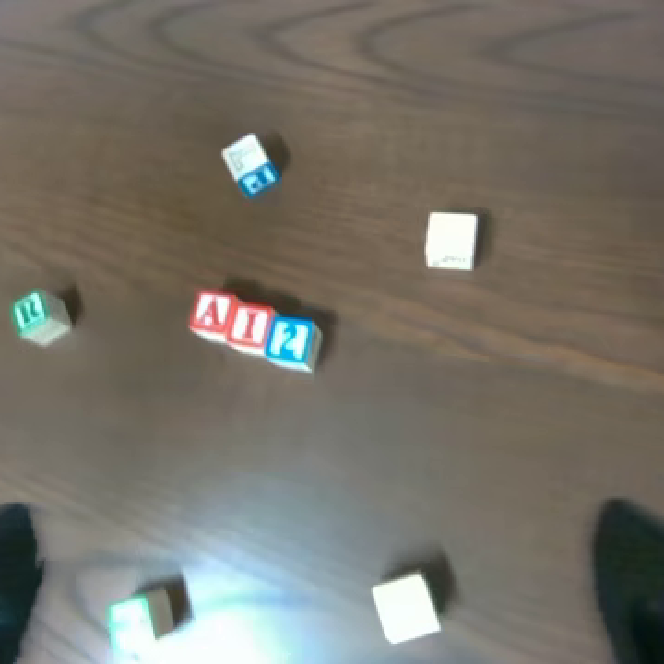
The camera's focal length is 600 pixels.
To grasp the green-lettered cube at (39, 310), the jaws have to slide left.
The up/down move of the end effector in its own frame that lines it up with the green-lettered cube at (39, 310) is 10.6 centimetres down.
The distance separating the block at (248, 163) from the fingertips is 39.2 centimetres.
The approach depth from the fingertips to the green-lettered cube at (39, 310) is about 35.0 centimetres.
